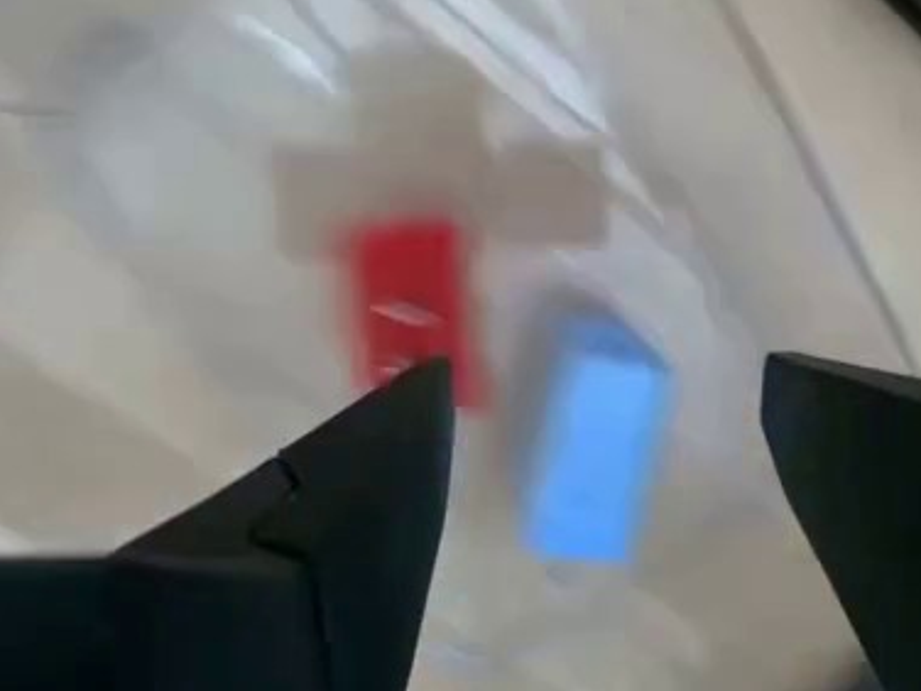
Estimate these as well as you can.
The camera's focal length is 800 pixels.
I'd like to know the width of the lavender block near (591,427).
Options: 0.014m | 0.031m
0.031m
Range to the red block near (410,309)?
Options: 0.183m | 0.381m | 0.088m
0.183m
